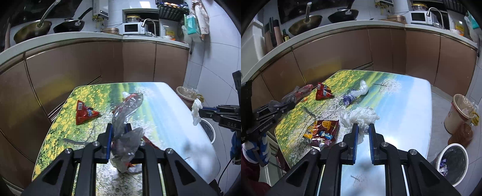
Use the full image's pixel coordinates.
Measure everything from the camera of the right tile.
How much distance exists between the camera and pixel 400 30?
0.752m

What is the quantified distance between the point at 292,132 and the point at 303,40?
0.499 m

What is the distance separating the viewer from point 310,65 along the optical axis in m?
0.484

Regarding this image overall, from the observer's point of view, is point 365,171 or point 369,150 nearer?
point 365,171

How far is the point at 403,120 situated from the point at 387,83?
205 millimetres

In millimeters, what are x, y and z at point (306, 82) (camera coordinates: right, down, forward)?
(-374, -135, 521)

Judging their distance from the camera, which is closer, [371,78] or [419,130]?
[419,130]

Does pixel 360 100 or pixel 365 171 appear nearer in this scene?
pixel 365 171

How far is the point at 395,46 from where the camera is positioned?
0.829 meters

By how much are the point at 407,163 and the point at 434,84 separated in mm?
1202

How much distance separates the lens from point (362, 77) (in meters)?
0.477

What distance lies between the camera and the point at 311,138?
0.665ft

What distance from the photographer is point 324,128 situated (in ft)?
0.762

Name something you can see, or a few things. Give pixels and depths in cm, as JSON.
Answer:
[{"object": "floor", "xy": [438, 108], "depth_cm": 75.4}, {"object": "table", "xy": [413, 105], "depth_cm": 27.9}]

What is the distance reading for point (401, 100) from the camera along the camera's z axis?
0.309 meters

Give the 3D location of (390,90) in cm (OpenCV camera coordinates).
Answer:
(10.8, -5.1, 36.1)

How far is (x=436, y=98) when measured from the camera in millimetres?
859

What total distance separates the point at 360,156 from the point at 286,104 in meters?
0.214
